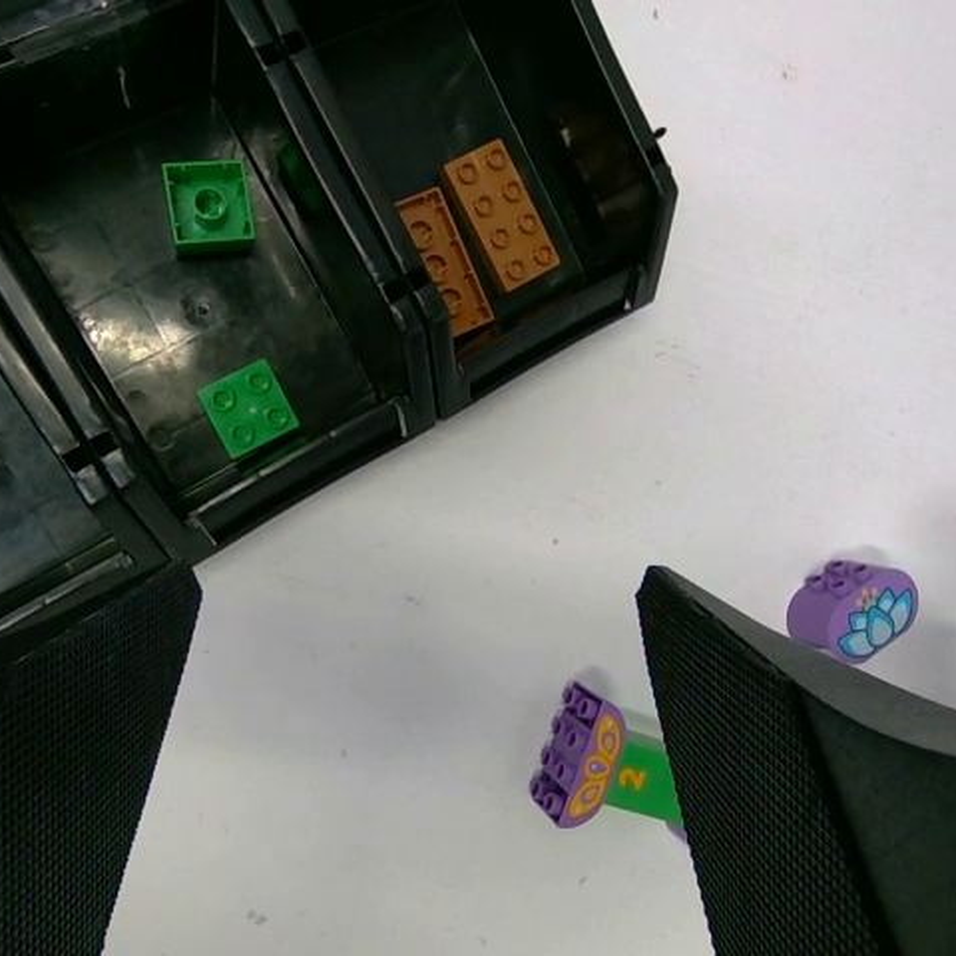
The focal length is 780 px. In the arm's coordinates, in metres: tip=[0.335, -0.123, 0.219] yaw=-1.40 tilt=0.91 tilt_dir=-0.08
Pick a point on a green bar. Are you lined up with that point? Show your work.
Green bar: at (644, 791)
Where the gripper would land, going straight down: (293, 518)
Offset right in the image ~ 0.166 m
Offset up in the image ~ -0.131 m
Image right, in the arm's axes = (cos(yaw), sin(yaw)) = (cos(-1.40), sin(-1.40)) = (0.170, -0.985)
Image up, in the arm's axes = (-sin(yaw), cos(yaw)) = (0.985, 0.170)
Move = offset right * image right + offset up * image up = 0.166 * (0.170, -0.985) + (-0.131) * (0.985, 0.170) = (-0.101, -0.186) m
Goal = tip + move = (0.335, -0.123) + (-0.101, -0.186) = (0.234, -0.309) m
Distance to move = sqrt((-0.101)**2 + (-0.186)**2) = 0.212 m
Lined up (within 0.02 m)? 0.212 >= 0.02, so no
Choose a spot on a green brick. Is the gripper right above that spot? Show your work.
Green brick: at (245, 407)
Where the gripper would land, going straight down: (293, 518)
Offset right in the image ~ -0.022 m
Offset up in the image ~ 0.046 m
Image right, in the arm's axes = (cos(yaw), sin(yaw)) = (cos(-1.40), sin(-1.40)) = (0.170, -0.985)
Image up, in the arm's axes = (-sin(yaw), cos(yaw)) = (0.985, 0.170)
Move = offset right * image right + offset up * image up = -0.022 * (0.170, -0.985) + 0.046 * (0.985, 0.170) = (0.042, 0.029) m
Goal = tip + move = (0.335, -0.123) + (0.042, 0.029) = (0.377, -0.094) m
Distance to move = sqrt(0.042**2 + 0.029**2) = 0.051 m
Lined up (within 0.02 m)? 0.051 >= 0.02, so no
